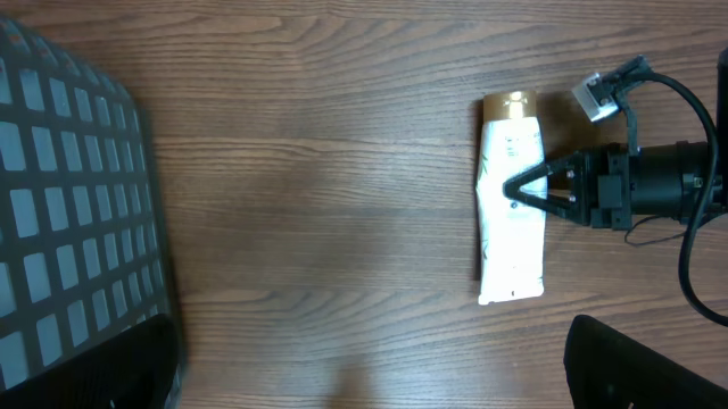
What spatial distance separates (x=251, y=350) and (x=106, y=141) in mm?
254

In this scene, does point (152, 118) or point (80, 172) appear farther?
point (152, 118)

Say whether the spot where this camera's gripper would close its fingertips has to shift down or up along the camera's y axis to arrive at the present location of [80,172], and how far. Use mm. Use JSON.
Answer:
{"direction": "up", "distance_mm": 57}

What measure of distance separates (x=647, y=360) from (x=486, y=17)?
386 millimetres

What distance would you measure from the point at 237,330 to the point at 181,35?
317 millimetres

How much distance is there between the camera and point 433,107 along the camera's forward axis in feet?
1.259

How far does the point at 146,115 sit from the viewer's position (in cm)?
38.2

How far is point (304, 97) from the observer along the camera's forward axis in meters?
0.382

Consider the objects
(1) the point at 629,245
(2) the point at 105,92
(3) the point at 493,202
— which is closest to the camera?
(2) the point at 105,92

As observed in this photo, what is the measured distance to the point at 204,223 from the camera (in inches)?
15.50

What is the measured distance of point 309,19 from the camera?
0.376m

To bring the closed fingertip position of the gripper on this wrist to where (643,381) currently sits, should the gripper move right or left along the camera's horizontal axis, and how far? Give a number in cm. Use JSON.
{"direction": "right", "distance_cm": 5.2}

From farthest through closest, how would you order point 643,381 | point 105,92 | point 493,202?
point 493,202 > point 105,92 > point 643,381

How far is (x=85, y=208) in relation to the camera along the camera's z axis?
253 mm

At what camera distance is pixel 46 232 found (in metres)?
0.215

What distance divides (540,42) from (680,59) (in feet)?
0.485

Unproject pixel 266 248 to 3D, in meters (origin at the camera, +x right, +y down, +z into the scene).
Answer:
(-0.106, 0.046, 0.396)

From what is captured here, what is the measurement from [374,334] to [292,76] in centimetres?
28.9

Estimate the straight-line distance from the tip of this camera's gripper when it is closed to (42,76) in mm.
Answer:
268

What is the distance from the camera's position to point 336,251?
0.397 meters

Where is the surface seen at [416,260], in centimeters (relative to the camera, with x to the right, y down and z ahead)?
(5.5, 5.9, 39.8)

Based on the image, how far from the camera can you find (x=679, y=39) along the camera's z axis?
37.8 cm

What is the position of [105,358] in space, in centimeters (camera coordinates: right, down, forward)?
(-5.0, 2.9, 7.0)

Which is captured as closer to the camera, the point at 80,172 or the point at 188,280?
the point at 80,172

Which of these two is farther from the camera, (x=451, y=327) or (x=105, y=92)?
(x=451, y=327)

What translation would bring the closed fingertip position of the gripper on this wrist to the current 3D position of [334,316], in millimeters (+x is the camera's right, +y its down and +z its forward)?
(-33, 87, 308)

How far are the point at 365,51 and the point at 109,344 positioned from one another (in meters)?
0.361
